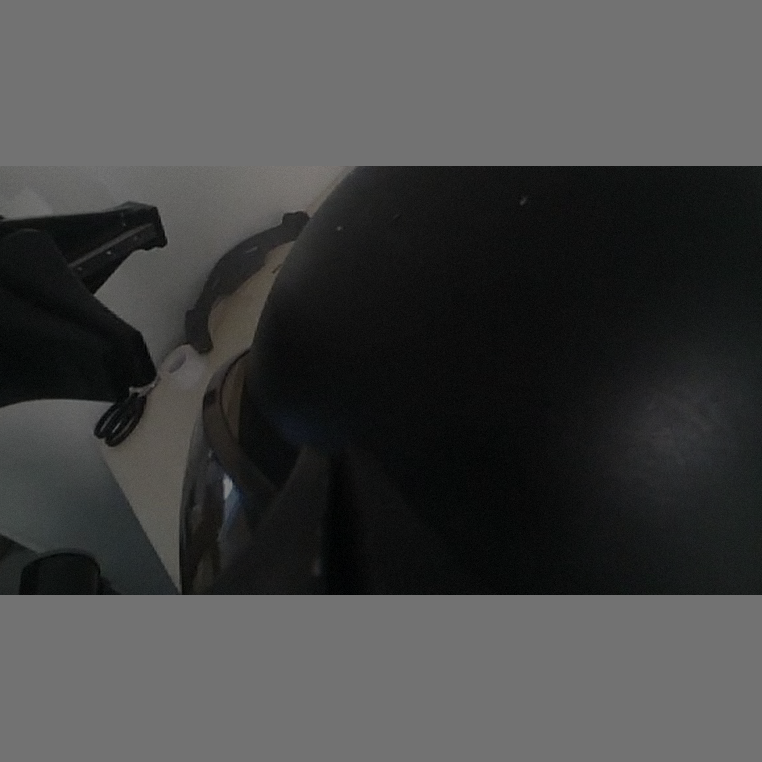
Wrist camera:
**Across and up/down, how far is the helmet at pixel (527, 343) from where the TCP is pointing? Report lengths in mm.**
Right by 47 millimetres, up by 11 millimetres

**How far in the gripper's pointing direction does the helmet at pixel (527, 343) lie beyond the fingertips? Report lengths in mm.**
43 millimetres

